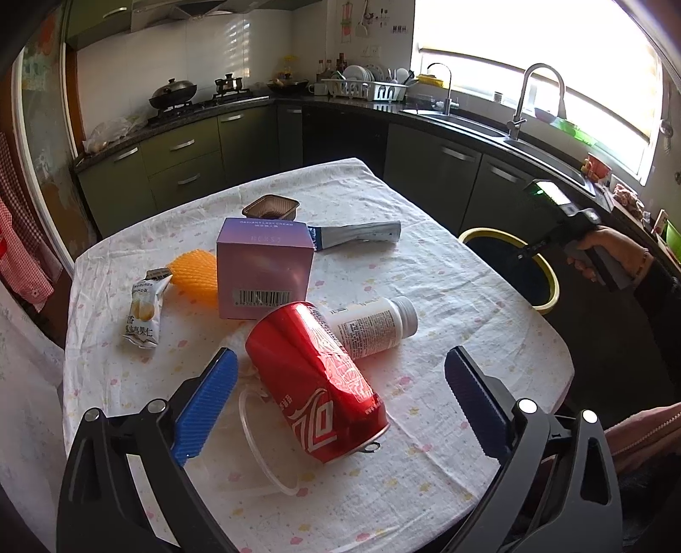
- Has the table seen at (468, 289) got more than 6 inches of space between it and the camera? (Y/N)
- Y.
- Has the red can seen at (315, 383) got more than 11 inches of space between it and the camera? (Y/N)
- N.
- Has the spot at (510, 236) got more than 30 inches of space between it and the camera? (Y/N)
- N.
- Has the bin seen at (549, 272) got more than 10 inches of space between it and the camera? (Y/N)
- Y.
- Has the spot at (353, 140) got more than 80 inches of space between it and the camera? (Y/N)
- N.
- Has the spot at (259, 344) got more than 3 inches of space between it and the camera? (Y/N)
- Y.
